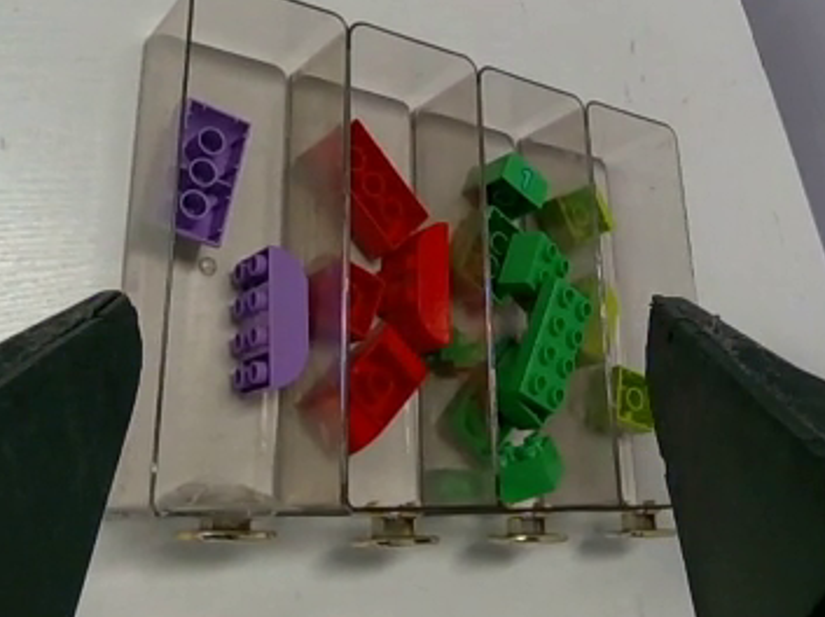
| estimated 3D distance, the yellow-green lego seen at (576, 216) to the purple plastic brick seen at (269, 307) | 20 centimeters. |
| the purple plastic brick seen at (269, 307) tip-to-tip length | 6 centimeters. |
